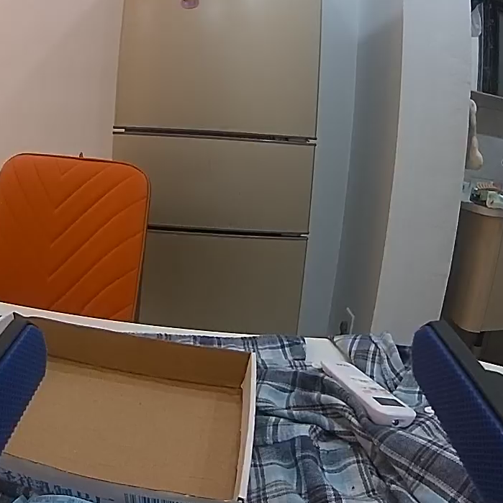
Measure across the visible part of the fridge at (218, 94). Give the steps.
Physical span ≈ 51.3 cm
Edge pixels: (117, 88), (318, 100)
Span in pixels = sqrt((318 - 117)^2 + (100 - 88)^2) = 201 px
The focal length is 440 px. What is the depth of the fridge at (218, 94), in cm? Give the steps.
Distance = focal length * physical span / span in pixels = 440 * 51.3 / 201 = 112.3 cm
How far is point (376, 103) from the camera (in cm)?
136.3
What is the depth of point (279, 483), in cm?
25.0
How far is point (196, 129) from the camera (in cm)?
109.9
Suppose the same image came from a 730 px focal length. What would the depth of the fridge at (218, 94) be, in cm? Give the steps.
Distance = focal length * physical span / span in pixels = 730 * 51.3 / 201 = 186.3 cm
